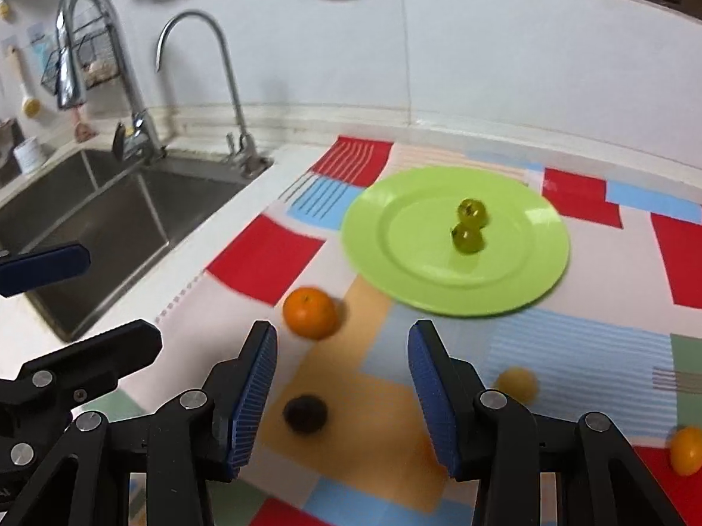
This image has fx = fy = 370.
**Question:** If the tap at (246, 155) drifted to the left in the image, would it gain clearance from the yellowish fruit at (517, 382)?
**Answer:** yes

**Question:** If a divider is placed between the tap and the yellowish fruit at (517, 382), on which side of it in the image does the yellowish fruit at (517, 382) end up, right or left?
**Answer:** right

